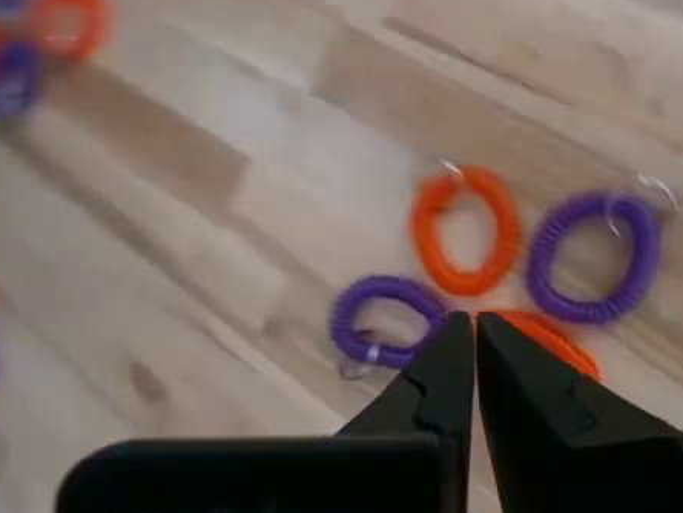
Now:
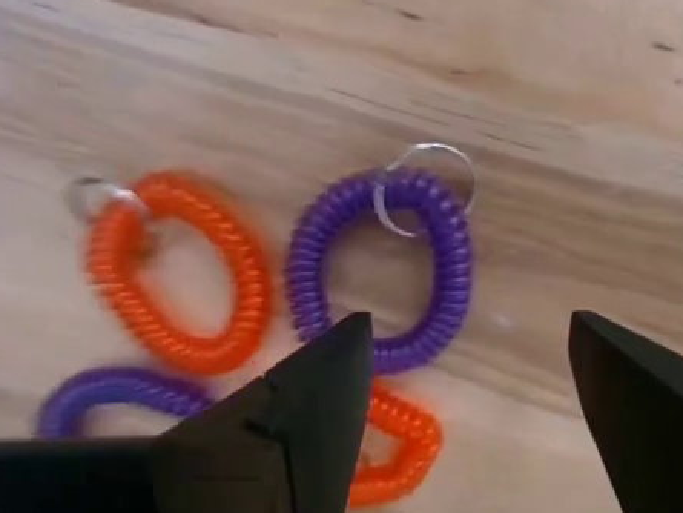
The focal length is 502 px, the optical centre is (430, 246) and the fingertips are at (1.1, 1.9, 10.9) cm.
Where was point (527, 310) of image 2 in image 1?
out of view
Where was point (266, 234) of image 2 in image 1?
[524, 217]
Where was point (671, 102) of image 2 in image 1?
out of view
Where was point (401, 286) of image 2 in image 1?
[599, 269]
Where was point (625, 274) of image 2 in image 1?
out of view
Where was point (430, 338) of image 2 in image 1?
[609, 308]
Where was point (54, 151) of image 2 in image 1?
[417, 140]
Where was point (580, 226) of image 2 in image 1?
out of view
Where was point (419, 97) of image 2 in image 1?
[651, 156]
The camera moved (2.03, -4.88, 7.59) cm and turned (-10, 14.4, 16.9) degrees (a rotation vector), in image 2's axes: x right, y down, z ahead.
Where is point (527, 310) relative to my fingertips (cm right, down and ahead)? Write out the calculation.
Match in image 1: out of view, so can't triangulate
Depth ≈ 12.8 cm
Right of the camera = (x - centre x) × depth / focal length = (527 - 430) × 12.8 / 502 = 2.5 cm
Down from the camera = (y - centre y) × depth / focal length = (310 - 246) × 12.8 / 502 = 1.6 cm
From the fingertips = (right, down, depth) - fingertips = (2.5, 1.6, 12.8) - (1.1, 1.9, 10.9) = (1.4, -0.3, 1.9) cm
Between the fingers? no
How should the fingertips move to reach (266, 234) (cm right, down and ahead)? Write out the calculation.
Match in image 1: (524, 217)
Lens distortion: small
Corrected for the turn = (524, 217) rotated by (10, -14.4, -16.9) degrees = (373, 121)
Disparity in y = 121 - 234 = -113 px
Pixels from centre = 121 - 246 = -125 px
Depth = (focal length × move down - pixels from centre × move ahead) / disparity = (502 × (-4.88) - (-125) × 7.59) / (-113) = (-2449.76 - (-948.75)) / (-113) = -1501.01 / (-113) = 13.3 cm
Right of the camera = (x - centre x) × depth / focal length = (266 - 430) × 13.3 / 502 = -4.3 cm
Down from the camera = (y - centre y) × depth / focal length = (234 - 246) × 13.3 / 502 = -0.3 cm
From the fingertips = (right, down, depth) - fingertips = (-4.3, -0.3, 13.3) - (1.1, 1.9, 10.9) = (-5.4, -2.2, 2.4) cm
Between the fingers? no
